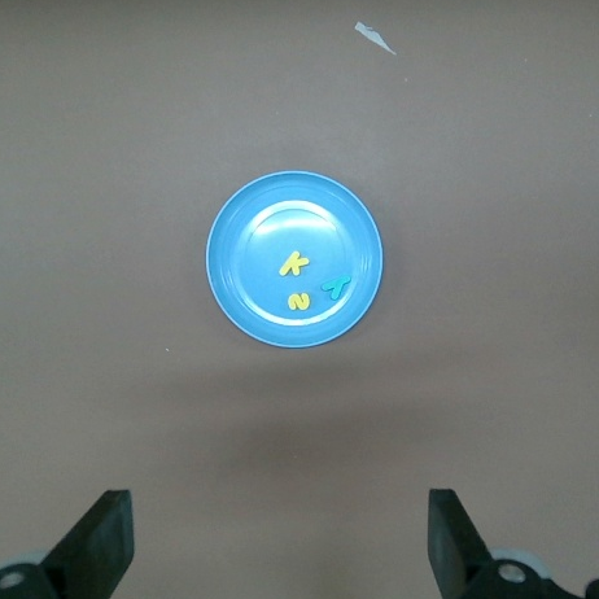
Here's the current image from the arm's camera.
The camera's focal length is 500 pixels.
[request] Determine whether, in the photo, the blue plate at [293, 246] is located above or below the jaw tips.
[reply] Above.
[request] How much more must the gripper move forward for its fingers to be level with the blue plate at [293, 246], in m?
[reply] 0.423 m.
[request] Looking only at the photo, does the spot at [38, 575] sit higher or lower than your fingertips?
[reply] Lower.
